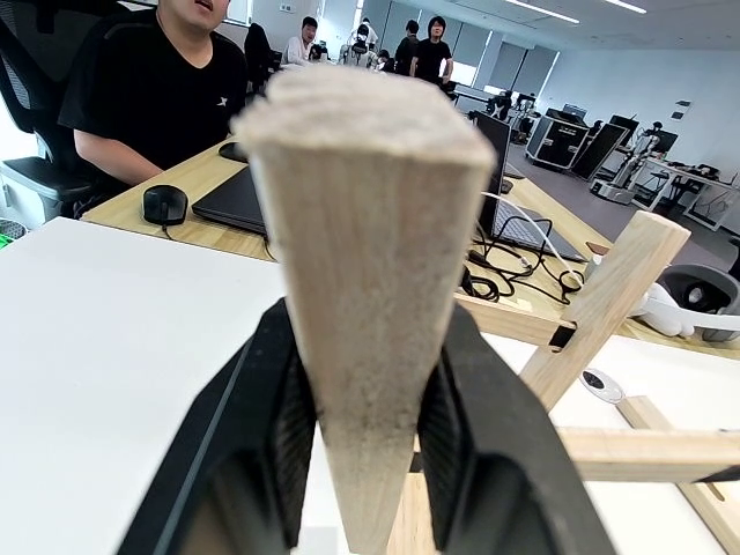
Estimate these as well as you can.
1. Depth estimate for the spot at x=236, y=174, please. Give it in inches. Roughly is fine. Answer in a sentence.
It's about 29 in away.
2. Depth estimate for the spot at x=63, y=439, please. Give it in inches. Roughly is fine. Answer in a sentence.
It's about 10 in away.
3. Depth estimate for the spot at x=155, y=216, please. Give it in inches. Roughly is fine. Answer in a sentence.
It's about 20 in away.
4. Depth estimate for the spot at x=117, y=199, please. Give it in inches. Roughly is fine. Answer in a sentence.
It's about 22 in away.
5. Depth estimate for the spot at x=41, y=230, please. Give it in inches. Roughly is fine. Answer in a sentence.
It's about 17 in away.
